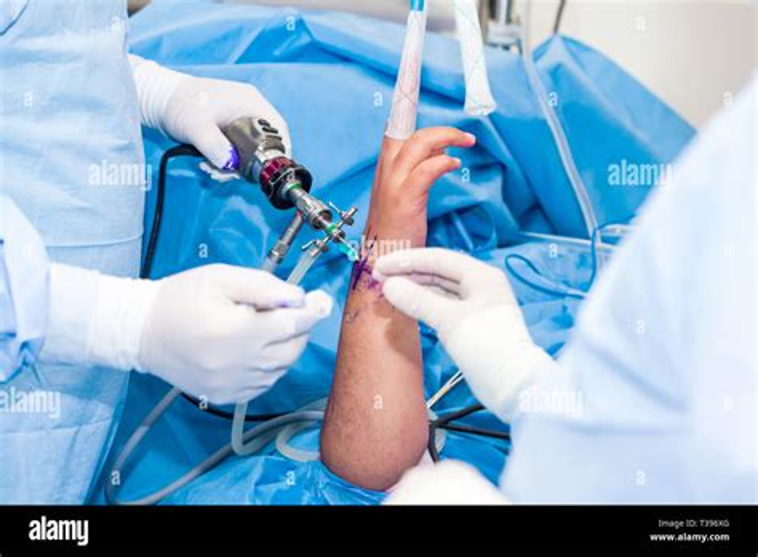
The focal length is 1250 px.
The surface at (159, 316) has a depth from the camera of 107.0 centimetres.
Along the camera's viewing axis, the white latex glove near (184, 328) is 105.5 centimetres out.
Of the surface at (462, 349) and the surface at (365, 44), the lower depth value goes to the surface at (462, 349).
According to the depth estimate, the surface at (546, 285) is 147.2 centimetres from the camera.
